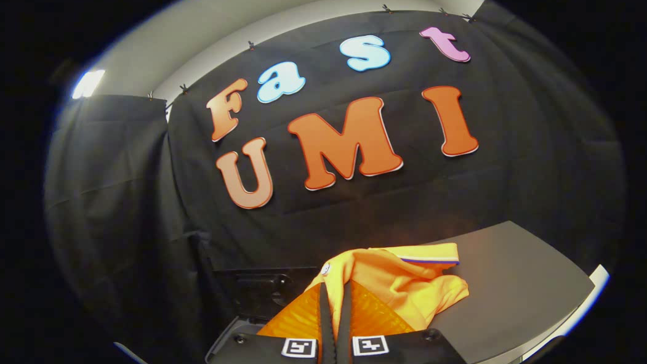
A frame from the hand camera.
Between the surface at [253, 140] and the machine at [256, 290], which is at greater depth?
the surface at [253, 140]
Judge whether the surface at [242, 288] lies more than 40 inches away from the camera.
no
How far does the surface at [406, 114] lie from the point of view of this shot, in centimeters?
67 centimeters
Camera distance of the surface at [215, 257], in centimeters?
90 centimeters
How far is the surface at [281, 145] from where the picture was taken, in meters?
0.82 meters
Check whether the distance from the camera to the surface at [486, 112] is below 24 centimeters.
no
